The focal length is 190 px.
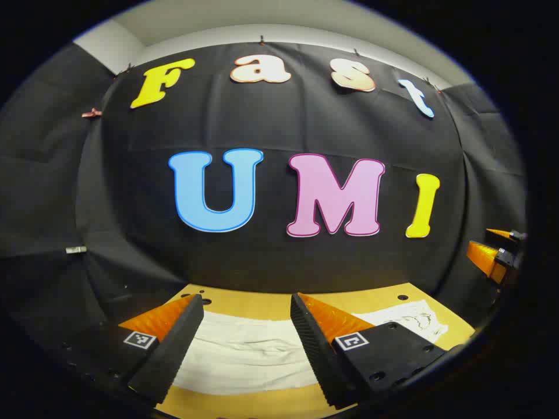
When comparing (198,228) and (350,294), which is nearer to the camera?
(198,228)

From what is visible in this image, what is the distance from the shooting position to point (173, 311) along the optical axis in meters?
0.095

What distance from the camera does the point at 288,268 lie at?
68.5 centimetres

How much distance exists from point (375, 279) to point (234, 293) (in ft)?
2.074

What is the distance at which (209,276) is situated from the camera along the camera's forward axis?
0.724m

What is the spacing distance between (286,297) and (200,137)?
2.621 ft

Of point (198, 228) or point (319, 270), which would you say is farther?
point (319, 270)

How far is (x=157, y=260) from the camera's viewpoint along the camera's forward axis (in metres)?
0.678

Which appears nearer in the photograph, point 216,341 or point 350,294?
point 216,341

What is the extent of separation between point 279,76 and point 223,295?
1.070 m

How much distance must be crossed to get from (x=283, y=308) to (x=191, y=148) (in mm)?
766

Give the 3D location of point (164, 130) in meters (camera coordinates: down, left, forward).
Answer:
(-0.356, 0.424, 0.553)

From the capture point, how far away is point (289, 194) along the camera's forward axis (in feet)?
2.016

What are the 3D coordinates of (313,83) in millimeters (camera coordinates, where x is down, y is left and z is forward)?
(-563, -163, 573)

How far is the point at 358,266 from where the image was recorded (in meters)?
0.679

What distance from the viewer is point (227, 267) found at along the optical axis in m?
0.695

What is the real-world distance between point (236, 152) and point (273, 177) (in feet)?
0.510

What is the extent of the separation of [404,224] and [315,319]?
2.400ft

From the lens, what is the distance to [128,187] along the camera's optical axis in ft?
1.873

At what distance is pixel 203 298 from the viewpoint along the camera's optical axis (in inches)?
25.64

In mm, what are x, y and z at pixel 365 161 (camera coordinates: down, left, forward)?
(-191, -313, 598)
